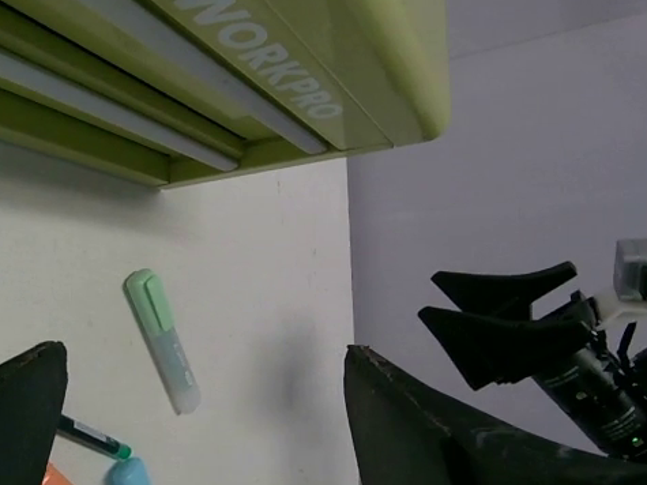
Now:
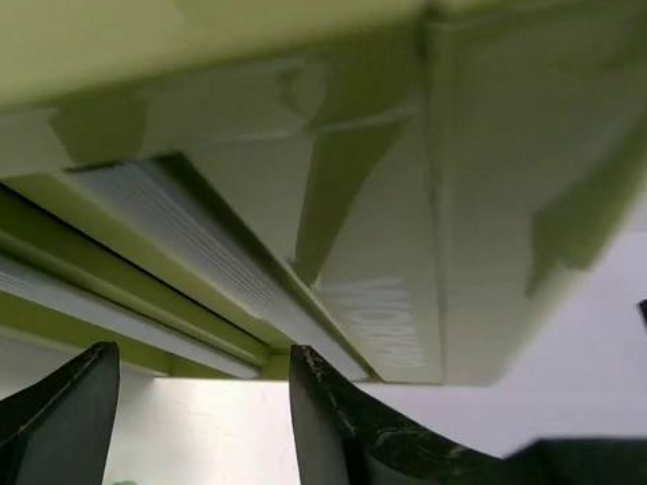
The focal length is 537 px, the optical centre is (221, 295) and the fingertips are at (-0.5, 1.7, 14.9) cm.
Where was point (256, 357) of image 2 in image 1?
[236, 150]
